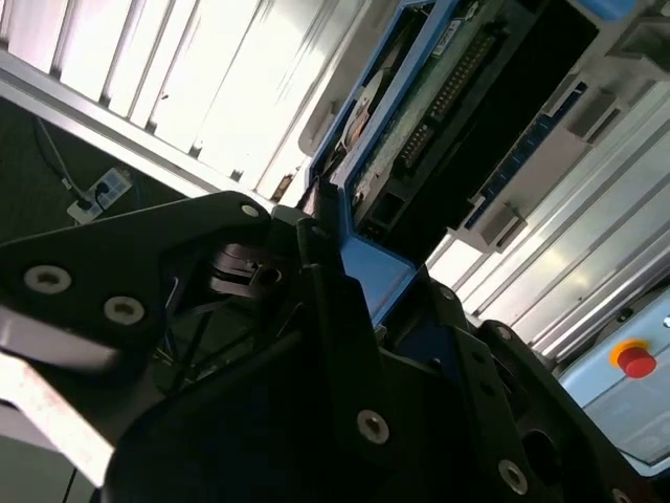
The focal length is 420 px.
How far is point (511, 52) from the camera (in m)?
0.104
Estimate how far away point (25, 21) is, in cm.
30.9
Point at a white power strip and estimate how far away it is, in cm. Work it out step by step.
Pixel: (112, 178)
Opposite edges: (91, 187), (108, 206)
Size in pixels = √((108 − 91)² + (206 − 187)²) = 25 px
Actual size ≈ 7.4 cm
Depth = focal length × actual size / size in pixels = 420 × 7.4 / 25 = 124.3 cm
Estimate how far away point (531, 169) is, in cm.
34.9
